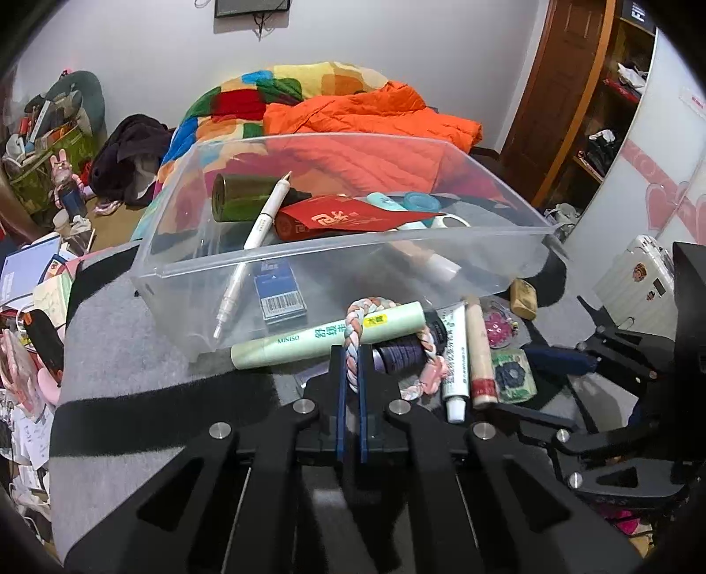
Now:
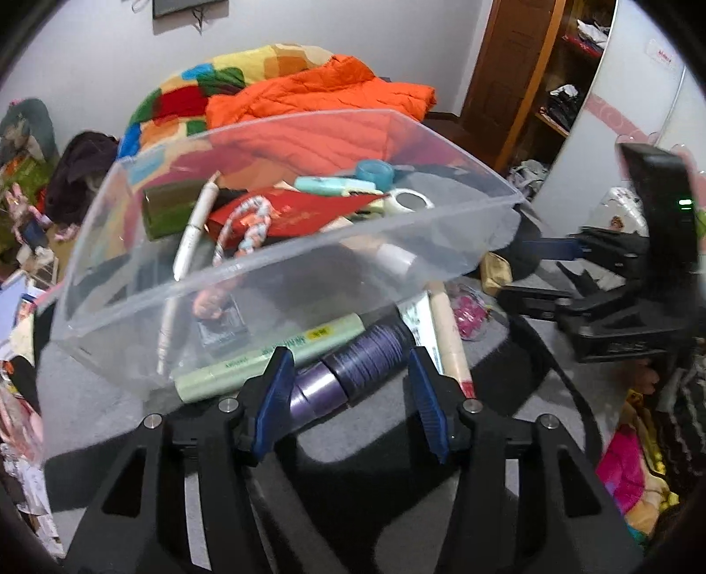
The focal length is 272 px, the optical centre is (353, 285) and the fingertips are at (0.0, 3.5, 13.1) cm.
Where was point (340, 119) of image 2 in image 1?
[394, 144]
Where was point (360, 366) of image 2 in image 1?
[404, 353]
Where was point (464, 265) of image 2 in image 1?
[496, 286]
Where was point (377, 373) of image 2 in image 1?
[415, 361]
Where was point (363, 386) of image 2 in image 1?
[401, 369]
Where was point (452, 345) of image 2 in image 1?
[481, 350]
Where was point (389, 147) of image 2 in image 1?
[437, 176]
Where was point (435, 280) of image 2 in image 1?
[472, 294]
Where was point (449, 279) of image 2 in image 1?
[483, 296]
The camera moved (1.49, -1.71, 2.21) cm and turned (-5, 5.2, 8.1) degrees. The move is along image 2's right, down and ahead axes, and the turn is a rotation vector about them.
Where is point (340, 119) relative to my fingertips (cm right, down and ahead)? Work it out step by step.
Same point in image 1: (394, 144)
Lens distortion: too large to triangulate
Depth by eye ≈ 20.9 cm
Right of the camera ≈ -1.1 cm
Down from the camera ≈ -14.6 cm
From the fingertips = (right, down, depth) - fingertips = (-1.1, -14.6, 20.9) - (0.0, 3.5, 13.1) = (-1.1, -18.1, 7.8) cm
Between the fingers? no
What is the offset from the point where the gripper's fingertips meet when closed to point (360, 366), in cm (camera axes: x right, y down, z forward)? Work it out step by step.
Same point in image 1: (404, 353)
Lens distortion: small
Without the rotation = (404, 353) rotated by (5, -5.2, -8.1) degrees = (385, 322)
Shift in y = 322 - 366 = -44 px
Pixels from centre = 322 - 285 = 37 px
Depth = (focal length · move down - pixels from centre · move ahead) / shift = (272 · (-1.71) - 37 · 2.21) / (-44) = (-465.12 - 81.77) / (-44) = -546.89 / (-44) = 12.4 cm
Right of the camera = (x - centre x) · depth / focal length = (360 - 353) · 12.4 / 272 = 0.3 cm
Down from the camera = (y - centre y) · depth / focal length = (366 - 285) · 12.4 / 272 = 3.7 cm
From the fingertips = (right, down, depth) - fingertips = (0.3, 3.7, 12.4) - (0.0, 3.5, 13.1) = (0.3, 0.2, -0.7) cm
Between the fingers? yes
